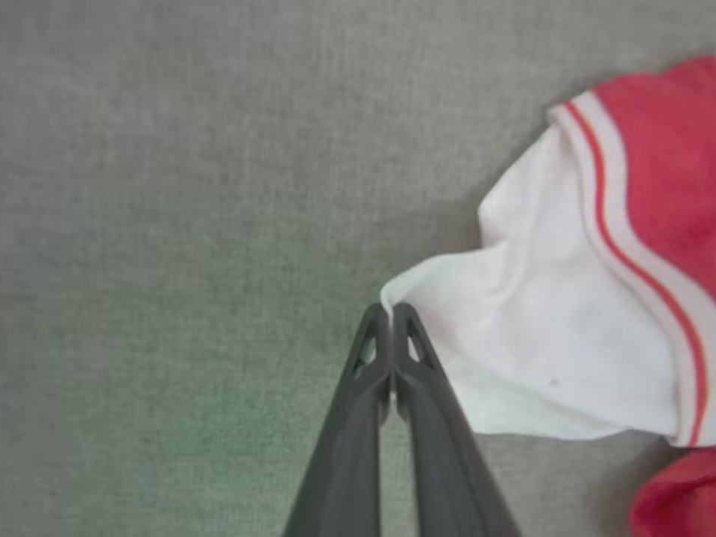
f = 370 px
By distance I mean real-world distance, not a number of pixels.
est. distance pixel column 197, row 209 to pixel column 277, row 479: 10.0 centimetres
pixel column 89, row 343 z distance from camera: 12.5 centimetres
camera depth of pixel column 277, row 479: 13.8 centimetres
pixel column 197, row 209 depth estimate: 12.4 centimetres
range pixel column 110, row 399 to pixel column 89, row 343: 2.0 centimetres
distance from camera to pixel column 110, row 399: 12.8 centimetres
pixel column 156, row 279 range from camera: 12.5 centimetres
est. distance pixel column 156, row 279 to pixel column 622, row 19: 20.6 centimetres
